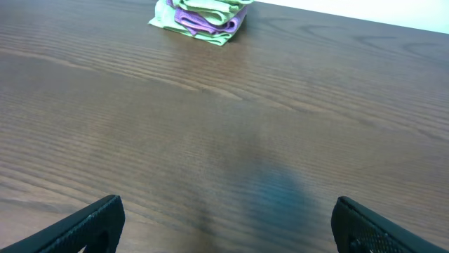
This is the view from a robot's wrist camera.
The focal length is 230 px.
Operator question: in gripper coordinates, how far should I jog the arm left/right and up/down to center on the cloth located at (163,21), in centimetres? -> You'd move 11.6 cm left and 6.2 cm up.
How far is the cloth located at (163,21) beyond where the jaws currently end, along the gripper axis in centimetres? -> Looks like 38.9 cm.
